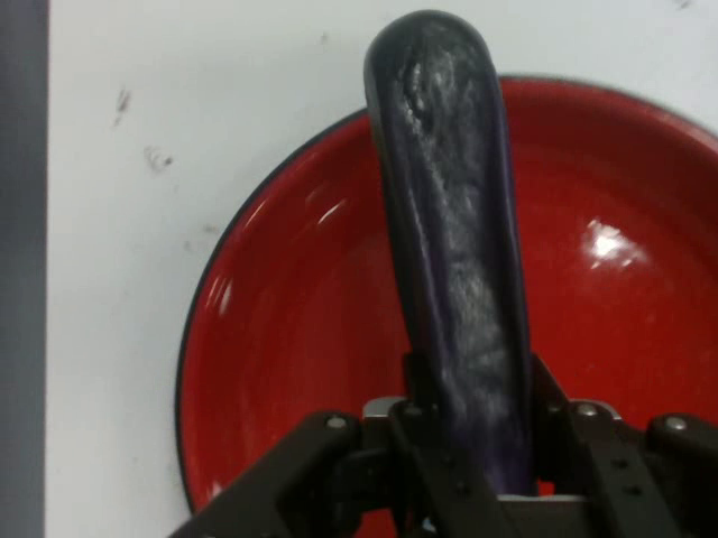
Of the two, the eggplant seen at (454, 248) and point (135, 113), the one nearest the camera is the eggplant seen at (454, 248).
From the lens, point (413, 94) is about 16.4 cm away.
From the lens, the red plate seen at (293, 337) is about 27.9 cm away.
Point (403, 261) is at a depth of 17.0 cm.
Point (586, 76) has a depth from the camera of 29.0 cm.
